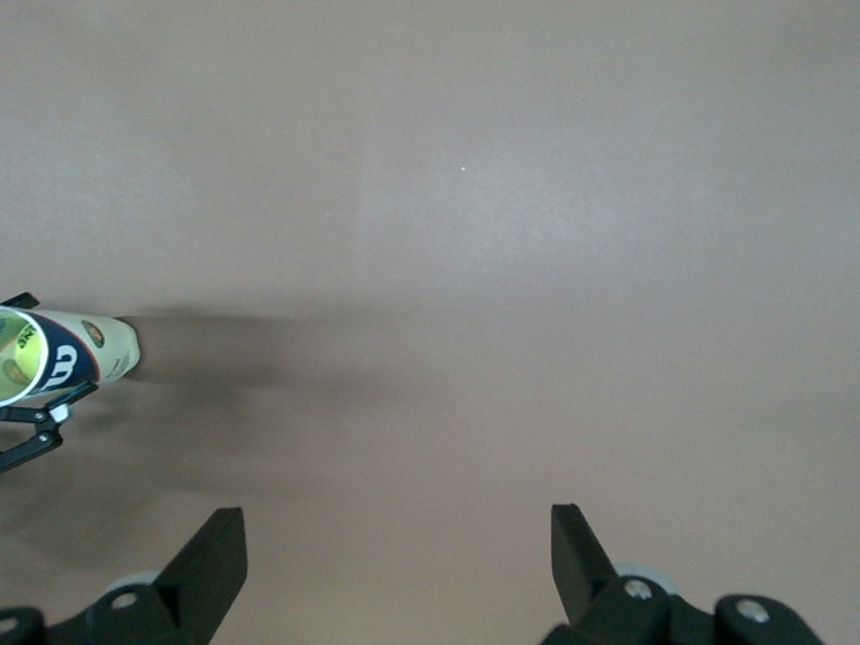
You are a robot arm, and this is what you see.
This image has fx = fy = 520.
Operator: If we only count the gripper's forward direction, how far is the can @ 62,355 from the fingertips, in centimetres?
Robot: Approx. 25.3 cm.
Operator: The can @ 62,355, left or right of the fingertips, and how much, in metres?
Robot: 0.283 m to the left.
